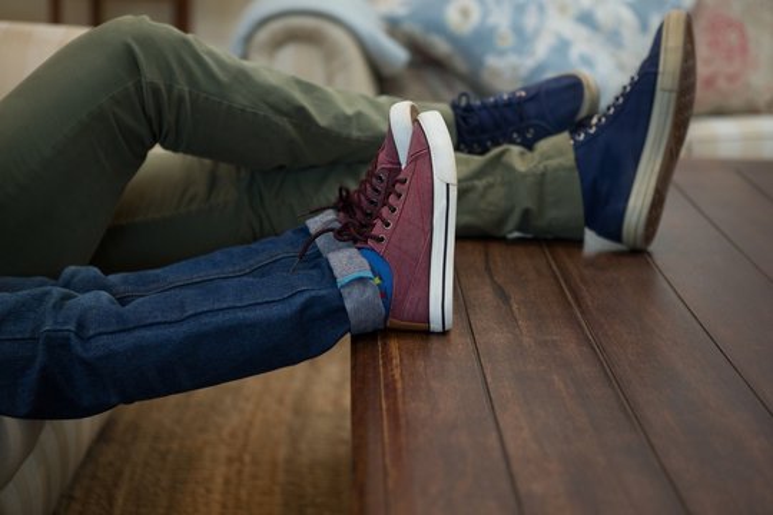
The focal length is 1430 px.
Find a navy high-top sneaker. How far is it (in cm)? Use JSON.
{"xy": [640, 140], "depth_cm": 160.8}
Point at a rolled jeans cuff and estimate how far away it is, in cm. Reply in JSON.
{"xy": [351, 276], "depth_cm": 139.5}
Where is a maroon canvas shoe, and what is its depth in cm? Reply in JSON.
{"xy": [410, 223], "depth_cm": 141.4}
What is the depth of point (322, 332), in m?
1.390
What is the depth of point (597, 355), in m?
1.411
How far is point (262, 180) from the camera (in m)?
1.648
